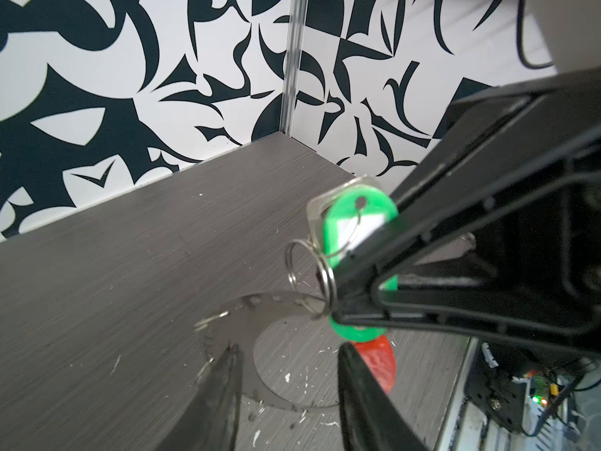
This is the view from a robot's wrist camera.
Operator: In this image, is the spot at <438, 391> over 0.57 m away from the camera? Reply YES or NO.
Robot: NO
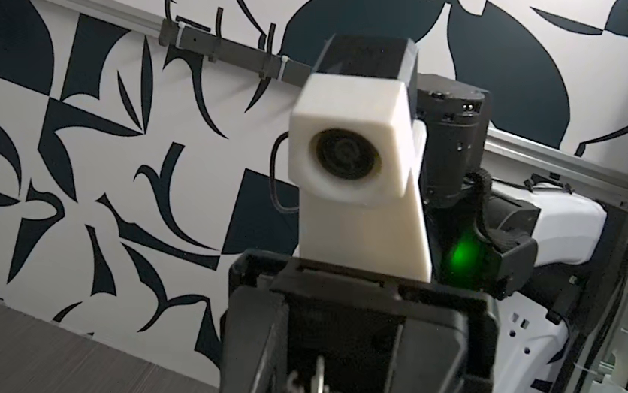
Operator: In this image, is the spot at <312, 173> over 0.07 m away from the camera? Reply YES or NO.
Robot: YES
